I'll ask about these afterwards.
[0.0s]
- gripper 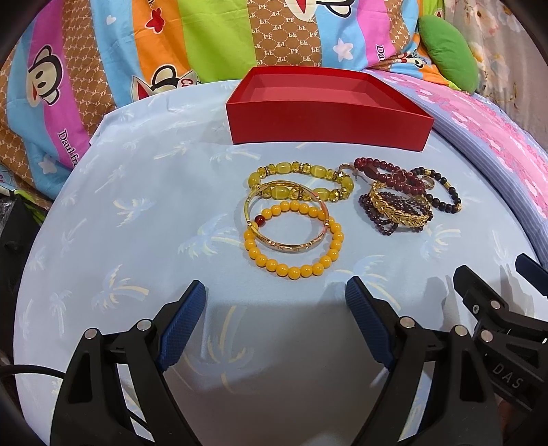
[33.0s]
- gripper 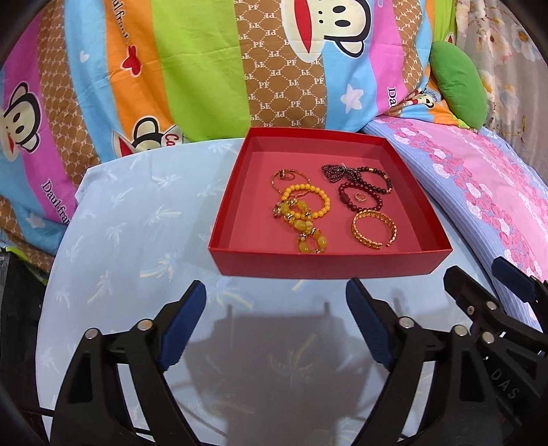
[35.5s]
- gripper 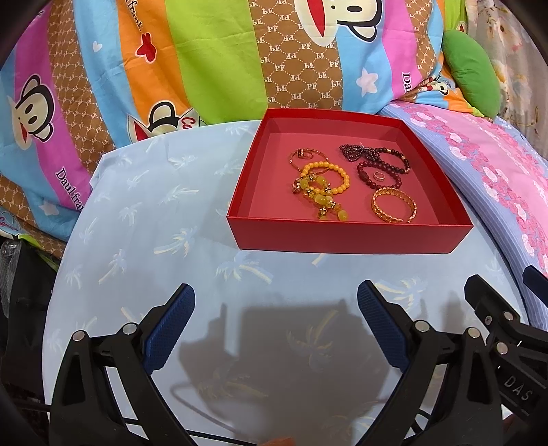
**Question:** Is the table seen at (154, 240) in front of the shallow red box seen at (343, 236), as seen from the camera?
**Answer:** no

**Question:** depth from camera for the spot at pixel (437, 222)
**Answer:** 204 mm

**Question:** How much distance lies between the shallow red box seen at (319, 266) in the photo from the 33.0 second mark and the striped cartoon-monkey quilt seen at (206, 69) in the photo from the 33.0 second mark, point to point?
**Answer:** 344 mm

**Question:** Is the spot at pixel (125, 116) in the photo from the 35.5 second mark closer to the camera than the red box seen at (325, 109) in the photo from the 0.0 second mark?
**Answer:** no

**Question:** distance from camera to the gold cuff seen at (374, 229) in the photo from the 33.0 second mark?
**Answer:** 240 mm

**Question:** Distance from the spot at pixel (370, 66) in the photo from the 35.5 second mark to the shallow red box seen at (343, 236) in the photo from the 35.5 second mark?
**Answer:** 362 mm

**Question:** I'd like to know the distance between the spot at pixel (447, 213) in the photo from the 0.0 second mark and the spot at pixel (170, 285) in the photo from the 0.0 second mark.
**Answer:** 237 mm

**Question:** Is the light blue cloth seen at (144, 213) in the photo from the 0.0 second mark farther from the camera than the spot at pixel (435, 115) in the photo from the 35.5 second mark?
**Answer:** no

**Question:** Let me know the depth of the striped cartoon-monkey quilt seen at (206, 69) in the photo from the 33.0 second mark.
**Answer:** 270 mm

